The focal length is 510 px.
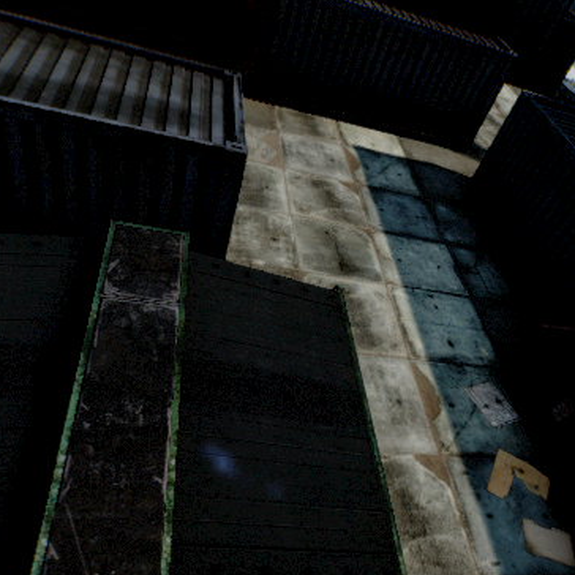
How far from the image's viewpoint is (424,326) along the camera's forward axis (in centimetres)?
1002

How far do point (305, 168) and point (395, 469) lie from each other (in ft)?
27.9

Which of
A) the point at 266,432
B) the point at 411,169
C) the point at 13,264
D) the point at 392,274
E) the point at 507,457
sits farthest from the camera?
the point at 411,169

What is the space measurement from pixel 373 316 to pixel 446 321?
168cm

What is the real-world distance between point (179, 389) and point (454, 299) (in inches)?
362

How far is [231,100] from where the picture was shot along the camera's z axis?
8.20 meters

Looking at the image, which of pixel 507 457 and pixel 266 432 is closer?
pixel 266 432

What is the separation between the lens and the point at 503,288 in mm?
11817

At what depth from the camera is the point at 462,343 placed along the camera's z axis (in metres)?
9.92

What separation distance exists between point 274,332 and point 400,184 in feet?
37.7

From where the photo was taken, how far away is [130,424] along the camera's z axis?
8.54 ft

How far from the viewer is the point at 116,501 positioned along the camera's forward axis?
2.29 m

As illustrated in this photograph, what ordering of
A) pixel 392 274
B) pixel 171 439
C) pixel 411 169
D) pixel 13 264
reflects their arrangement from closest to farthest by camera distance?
pixel 171 439 → pixel 13 264 → pixel 392 274 → pixel 411 169

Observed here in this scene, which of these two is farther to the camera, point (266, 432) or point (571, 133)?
point (571, 133)

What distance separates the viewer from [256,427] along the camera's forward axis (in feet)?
9.98

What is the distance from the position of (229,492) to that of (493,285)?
10583 mm

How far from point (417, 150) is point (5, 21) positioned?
38.1 feet

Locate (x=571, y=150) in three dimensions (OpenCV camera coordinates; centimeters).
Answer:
(605, -284, 1091)

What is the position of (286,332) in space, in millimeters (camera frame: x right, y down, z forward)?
(1, 353, 3774)

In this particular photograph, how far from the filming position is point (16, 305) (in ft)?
10.8

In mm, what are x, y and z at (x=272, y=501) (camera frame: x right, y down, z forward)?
(-82, 1206, 2712)

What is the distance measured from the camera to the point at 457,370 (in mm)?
9304

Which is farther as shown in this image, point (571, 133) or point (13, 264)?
point (571, 133)
